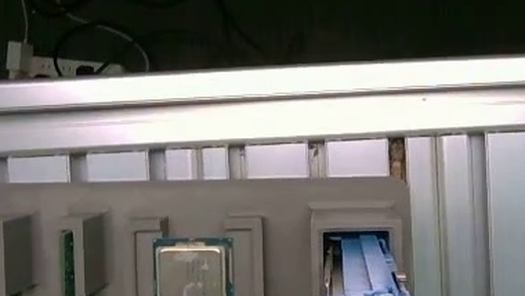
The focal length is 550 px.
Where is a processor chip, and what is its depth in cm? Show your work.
Position in the image: (192, 269)
Edges: (155, 278), (230, 278)
Size in pixels = 230 - 155 = 75 px
Physical size: about 3.5 cm
Distance from the camera = focal length * physical size / size in pixels = 550 * 3.5 / 75 = 25.7 cm
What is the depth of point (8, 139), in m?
0.271
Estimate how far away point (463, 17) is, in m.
1.099
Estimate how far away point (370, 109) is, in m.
0.274
